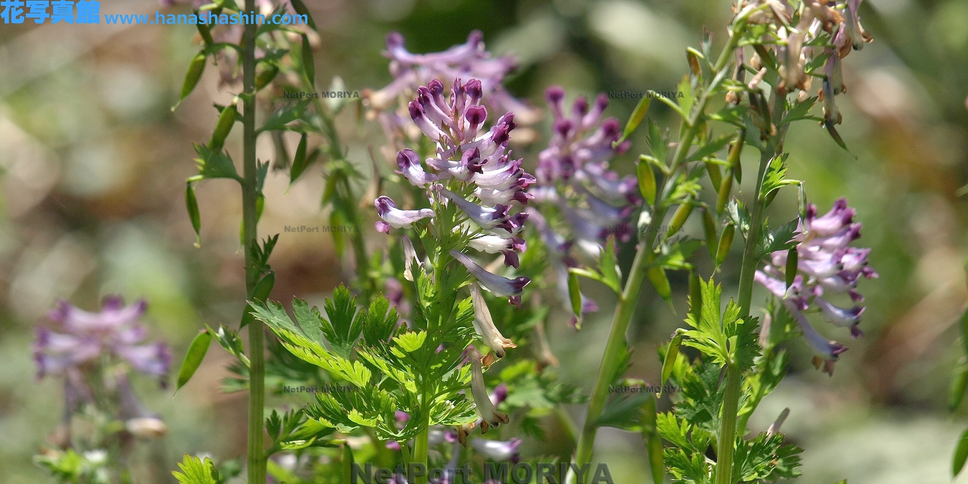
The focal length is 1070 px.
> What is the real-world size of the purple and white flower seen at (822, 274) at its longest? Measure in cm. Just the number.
3.5
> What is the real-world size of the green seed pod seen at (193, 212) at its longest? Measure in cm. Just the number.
1.4
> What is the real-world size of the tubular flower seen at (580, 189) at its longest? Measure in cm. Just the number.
5.8
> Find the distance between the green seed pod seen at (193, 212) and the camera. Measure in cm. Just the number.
22.4
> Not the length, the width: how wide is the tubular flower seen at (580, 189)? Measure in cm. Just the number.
2.7
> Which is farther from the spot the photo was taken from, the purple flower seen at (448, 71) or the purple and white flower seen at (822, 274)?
purple flower
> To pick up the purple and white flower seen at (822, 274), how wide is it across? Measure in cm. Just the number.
2.5
